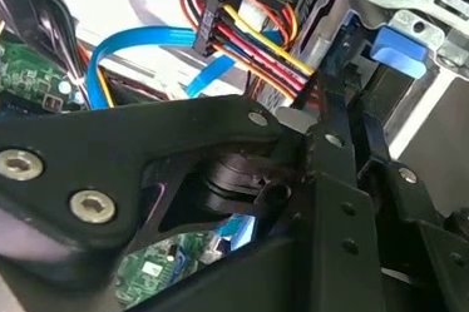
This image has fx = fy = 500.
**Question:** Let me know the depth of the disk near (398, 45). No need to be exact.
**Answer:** roughly 0.15 meters

